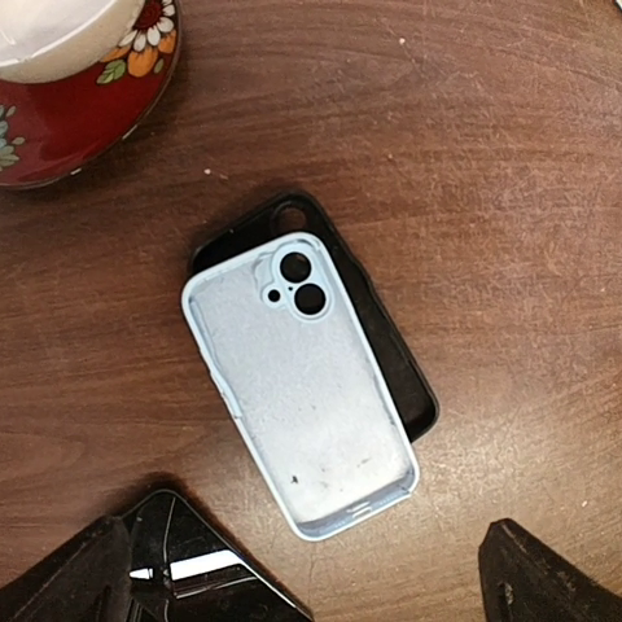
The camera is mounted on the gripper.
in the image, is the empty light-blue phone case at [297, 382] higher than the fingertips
Yes.
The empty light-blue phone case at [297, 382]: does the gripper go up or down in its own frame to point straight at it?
You'd move down.
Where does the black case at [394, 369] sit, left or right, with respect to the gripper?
Right, that's it.
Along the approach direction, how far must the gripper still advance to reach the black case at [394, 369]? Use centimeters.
14.1 centimeters in the pointing direction.
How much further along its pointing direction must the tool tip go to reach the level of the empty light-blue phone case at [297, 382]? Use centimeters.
Approximately 12.2 centimeters.
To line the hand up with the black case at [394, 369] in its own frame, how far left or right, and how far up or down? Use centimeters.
It's 4.8 centimeters right and 3.3 centimeters down.
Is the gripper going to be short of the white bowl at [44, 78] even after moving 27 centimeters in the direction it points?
no
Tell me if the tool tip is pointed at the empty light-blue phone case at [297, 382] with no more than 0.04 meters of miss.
yes
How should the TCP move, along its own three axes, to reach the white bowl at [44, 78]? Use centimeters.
The gripper should go 13.2 centimeters left, 12.9 centimeters up and 14.1 centimeters forward.
